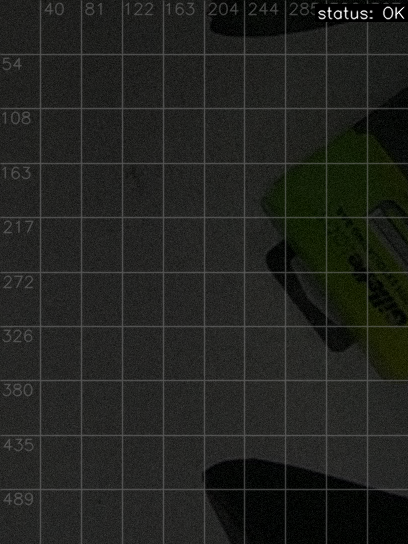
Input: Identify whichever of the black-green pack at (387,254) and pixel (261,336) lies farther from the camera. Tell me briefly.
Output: The more distant is pixel (261,336).
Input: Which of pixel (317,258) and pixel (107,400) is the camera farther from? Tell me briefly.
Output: It's pixel (107,400).
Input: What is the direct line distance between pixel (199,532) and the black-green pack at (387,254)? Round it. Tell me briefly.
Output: Roughly 18 centimetres in a straight line.
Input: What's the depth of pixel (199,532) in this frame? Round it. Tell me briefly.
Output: Pixel (199,532) sits about 41 centimetres away.
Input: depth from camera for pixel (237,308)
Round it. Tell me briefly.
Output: It's about 39 centimetres away.
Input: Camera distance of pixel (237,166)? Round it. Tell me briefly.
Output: I'd say 38 centimetres.
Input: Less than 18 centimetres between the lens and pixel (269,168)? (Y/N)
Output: N.
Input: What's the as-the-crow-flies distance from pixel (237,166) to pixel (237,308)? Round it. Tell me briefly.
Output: About 7 centimetres.
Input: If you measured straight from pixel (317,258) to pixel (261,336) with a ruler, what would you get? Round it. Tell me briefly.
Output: It's about 7 centimetres.
